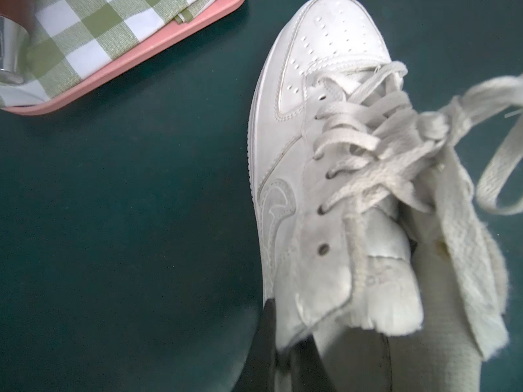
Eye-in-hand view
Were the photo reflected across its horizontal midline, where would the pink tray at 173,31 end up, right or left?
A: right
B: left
B
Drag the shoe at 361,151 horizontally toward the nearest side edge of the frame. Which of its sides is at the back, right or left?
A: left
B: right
A
